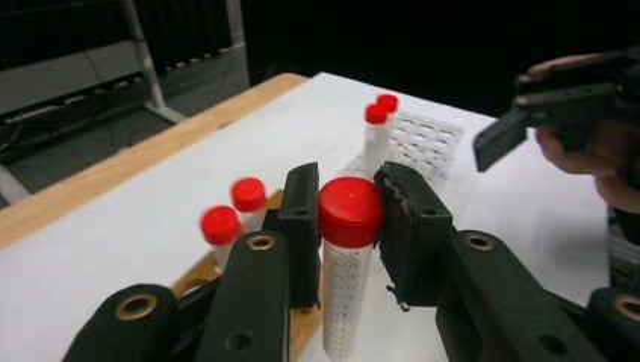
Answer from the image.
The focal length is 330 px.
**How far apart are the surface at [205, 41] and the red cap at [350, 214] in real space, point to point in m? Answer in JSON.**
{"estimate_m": 2.633}

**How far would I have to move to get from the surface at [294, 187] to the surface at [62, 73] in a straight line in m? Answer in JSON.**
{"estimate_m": 1.788}

